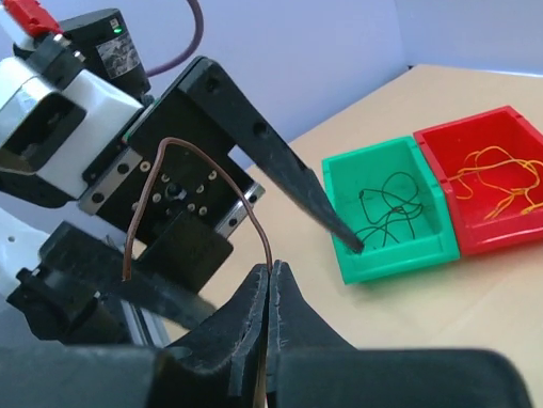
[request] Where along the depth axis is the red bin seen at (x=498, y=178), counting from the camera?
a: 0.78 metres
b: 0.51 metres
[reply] b
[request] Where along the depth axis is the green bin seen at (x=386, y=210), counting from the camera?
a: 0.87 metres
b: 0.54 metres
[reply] b
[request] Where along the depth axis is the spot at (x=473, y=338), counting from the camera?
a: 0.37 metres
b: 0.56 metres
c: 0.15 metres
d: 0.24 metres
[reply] a
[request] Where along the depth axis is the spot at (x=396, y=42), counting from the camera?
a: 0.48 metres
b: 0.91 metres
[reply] b
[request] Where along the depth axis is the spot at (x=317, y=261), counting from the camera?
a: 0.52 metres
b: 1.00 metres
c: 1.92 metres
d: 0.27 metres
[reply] a
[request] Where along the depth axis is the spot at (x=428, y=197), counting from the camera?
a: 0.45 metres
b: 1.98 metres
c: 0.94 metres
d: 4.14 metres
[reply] a
